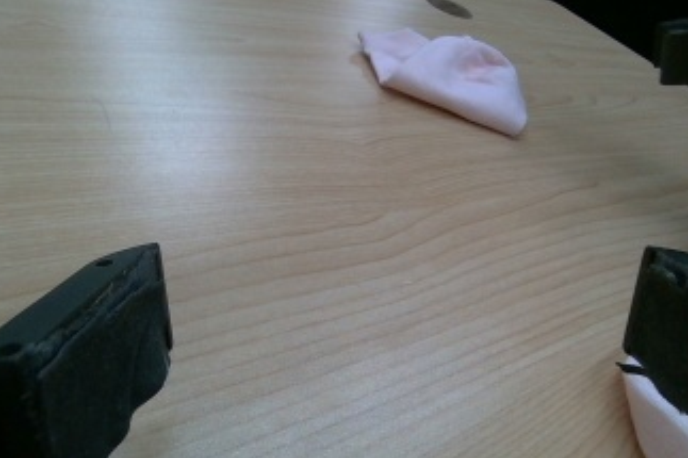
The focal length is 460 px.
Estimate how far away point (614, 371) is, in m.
0.17
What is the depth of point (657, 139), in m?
0.36
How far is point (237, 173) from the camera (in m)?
0.18
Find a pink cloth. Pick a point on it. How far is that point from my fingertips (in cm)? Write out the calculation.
Where the fingertips would meet: at (390, 261), depth ≈ 11.2 cm
Pink cloth: at (450, 71), depth ≈ 28.4 cm
Forward = object depth − fingertip depth = 28.4 − 11.2 = 17.2 cm
Right of the fingertips ≈ 5.2 cm
Down from the fingertips ≈ -11.4 cm
Distance = √(forward² + right² + down²) = √(17.2² + 5.2² + (-11.4)²) = 21.3 cm
